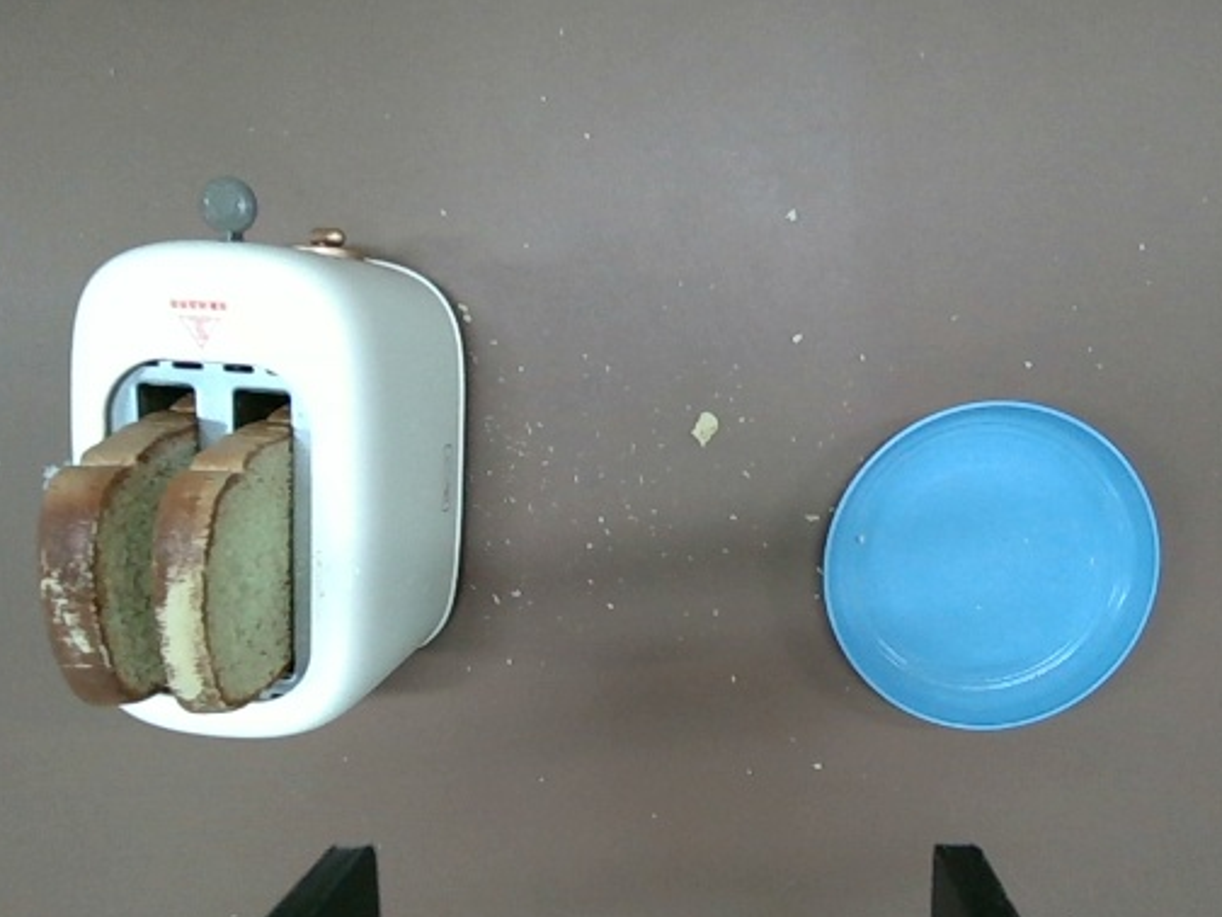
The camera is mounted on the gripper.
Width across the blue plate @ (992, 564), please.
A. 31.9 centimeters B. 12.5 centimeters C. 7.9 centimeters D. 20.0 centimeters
D.
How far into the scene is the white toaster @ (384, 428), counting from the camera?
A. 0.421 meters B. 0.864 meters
A.
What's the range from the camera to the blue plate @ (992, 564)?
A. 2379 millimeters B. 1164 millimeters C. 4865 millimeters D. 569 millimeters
D.
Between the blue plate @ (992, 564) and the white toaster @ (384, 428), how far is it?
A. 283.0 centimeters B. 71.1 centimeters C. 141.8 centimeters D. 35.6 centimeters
D.
